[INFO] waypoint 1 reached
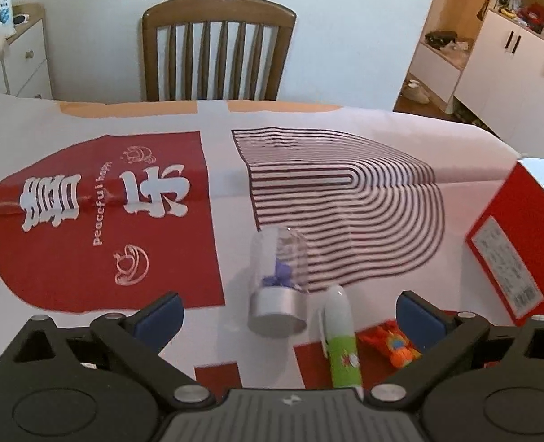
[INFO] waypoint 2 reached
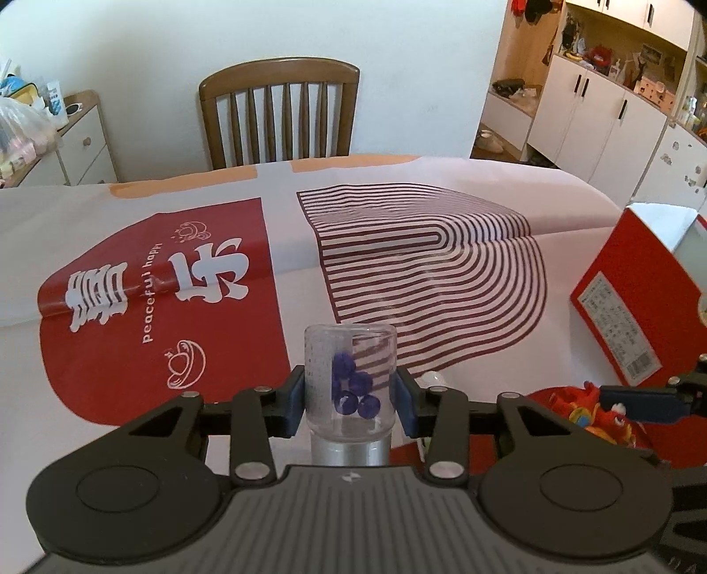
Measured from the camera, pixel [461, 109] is 41 inches away.
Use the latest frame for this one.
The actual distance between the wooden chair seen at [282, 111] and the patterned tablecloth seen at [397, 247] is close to 33 inches.
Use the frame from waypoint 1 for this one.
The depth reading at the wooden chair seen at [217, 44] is 37 inches.
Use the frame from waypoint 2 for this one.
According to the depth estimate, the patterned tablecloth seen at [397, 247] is 11 inches from the camera.
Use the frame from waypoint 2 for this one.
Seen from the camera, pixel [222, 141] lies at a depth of 33 inches.
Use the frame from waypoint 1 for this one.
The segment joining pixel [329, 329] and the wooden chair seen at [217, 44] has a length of 38 inches.
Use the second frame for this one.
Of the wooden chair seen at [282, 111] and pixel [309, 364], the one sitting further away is the wooden chair seen at [282, 111].
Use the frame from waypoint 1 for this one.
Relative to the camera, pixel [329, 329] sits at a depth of 9 inches.
